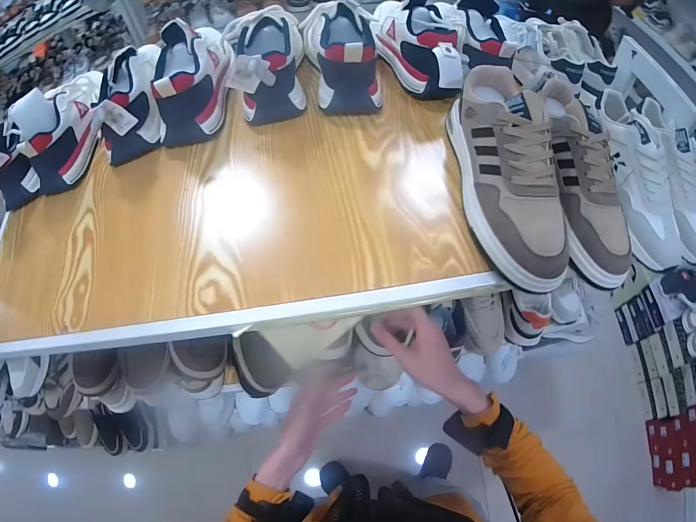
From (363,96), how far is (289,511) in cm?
56.0

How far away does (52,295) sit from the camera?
1.169 ft

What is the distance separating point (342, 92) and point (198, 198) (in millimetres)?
230

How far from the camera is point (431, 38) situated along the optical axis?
0.42m

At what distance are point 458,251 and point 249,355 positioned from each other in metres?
0.40

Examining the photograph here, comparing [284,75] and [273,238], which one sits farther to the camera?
[284,75]

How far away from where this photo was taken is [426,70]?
0.45 m

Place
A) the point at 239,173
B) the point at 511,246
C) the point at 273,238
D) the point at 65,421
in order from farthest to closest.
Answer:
the point at 65,421
the point at 239,173
the point at 273,238
the point at 511,246

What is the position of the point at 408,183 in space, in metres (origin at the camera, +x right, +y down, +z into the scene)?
(0.073, -0.093, 0.425)

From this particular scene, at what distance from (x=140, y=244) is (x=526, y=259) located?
1.400ft

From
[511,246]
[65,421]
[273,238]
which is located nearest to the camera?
[511,246]

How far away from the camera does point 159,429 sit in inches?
39.10

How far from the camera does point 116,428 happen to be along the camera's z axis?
0.91m

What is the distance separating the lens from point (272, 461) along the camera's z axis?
1.308 feet

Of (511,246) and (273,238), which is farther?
(273,238)

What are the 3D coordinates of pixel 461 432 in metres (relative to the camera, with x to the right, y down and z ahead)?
(0.155, 0.220, 0.427)

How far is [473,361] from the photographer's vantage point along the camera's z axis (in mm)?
1014

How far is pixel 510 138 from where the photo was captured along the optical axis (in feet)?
1.12

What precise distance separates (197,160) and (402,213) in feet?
0.90

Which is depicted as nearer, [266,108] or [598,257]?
[598,257]

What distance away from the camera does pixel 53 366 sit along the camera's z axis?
0.58 meters

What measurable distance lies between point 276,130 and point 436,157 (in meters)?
0.21

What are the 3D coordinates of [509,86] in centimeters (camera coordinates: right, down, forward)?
(21.2, -22.4, 40.0)
